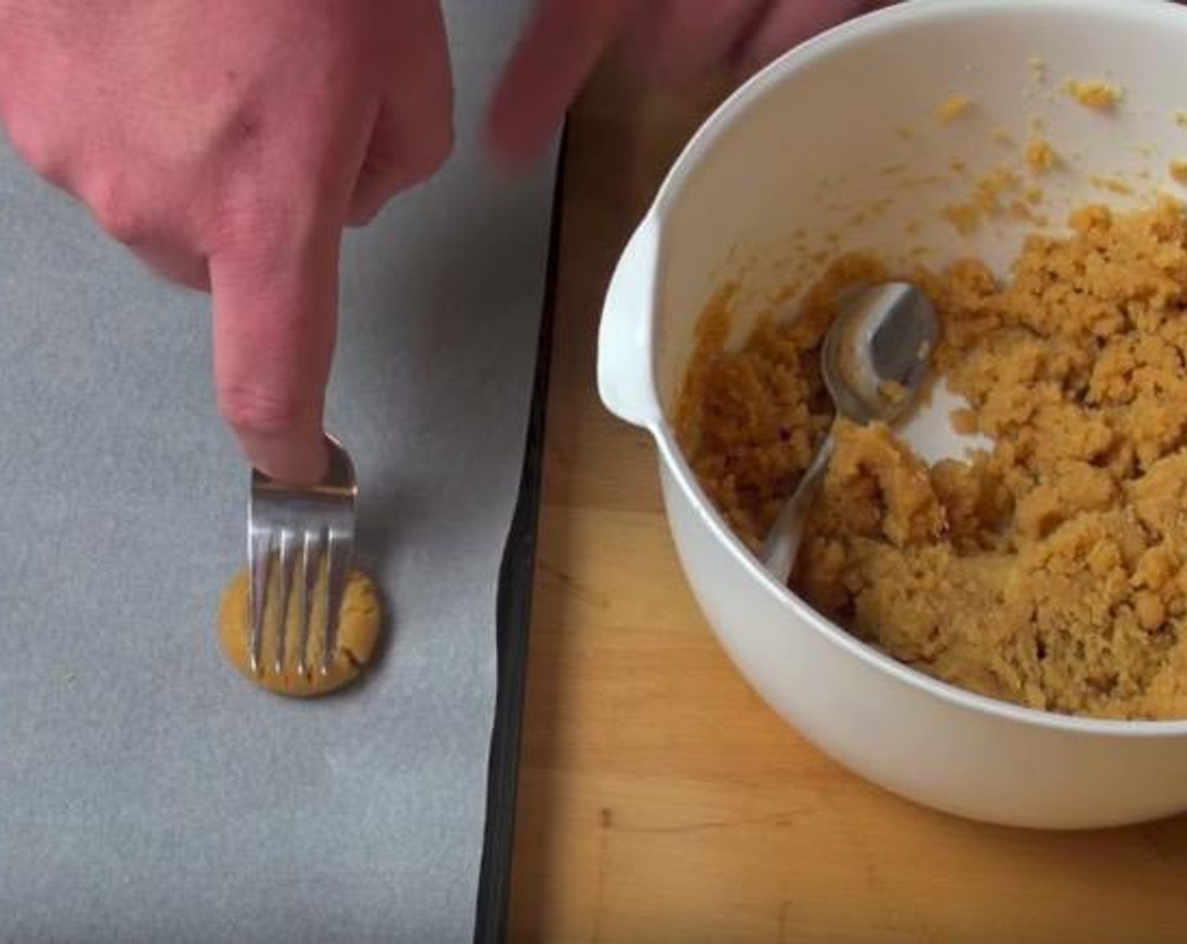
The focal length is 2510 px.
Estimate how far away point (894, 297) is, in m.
0.666
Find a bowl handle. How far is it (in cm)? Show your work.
Location: (631, 333)
Edge pixels: (625, 418), (645, 218)
Size in the image = sqrt((645 - 625)^2 + (418 - 218)^2) = 201 px
Real size ≈ 4.5 cm
Depth = focal length * real size / size in the image = 2510 * 4.5 / 201 = 56.2 cm
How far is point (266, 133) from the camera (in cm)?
55.9
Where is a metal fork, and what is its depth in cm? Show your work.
Location: (304, 548)
Edge pixels: (278, 673), (328, 436)
Size in the image = sqrt((328 - 278)^2 + (673 - 436)^2) = 242 px
Real size ≈ 6.2 cm
Depth = focal length * real size / size in the image = 2510 * 6.2 / 242 = 64.3 cm
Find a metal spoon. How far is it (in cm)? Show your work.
Location: (860, 388)
Edge pixels: (771, 574), (912, 286)
Size in the image = sqrt((912 - 771)^2 + (574 - 286)^2) = 321 px
Real size ≈ 8.4 cm
Depth = focal length * real size / size in the image = 2510 * 8.4 / 321 = 65.7 cm
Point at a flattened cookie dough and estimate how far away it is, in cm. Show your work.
Location: (313, 678)
Edge pixels: (218, 640), (378, 635)
Size in the image = sqrt((378 - 218)^2 + (640 - 635)^2) = 160 px
Real size ≈ 4.0 cm
Depth = focal length * real size / size in the image = 2510 * 4.0 / 160 = 62.8 cm
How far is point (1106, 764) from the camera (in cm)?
53.9
